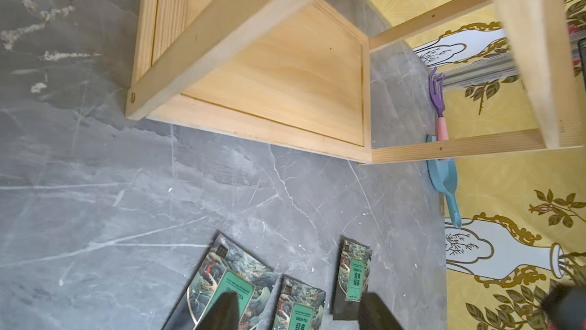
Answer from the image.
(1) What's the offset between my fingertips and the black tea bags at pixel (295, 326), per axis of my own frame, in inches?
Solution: Right by 0.0 inches, down by 7.5 inches and forward by 4.5 inches.
